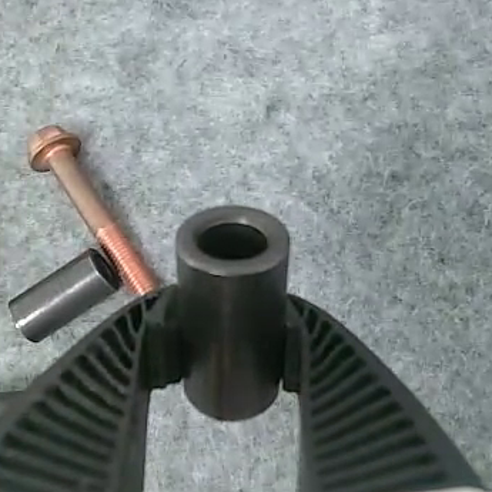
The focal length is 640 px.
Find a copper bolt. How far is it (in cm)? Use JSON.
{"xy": [53, 146], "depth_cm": 23.9}
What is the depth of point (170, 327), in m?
0.118
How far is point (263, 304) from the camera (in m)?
0.113
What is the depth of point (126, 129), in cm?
25.2
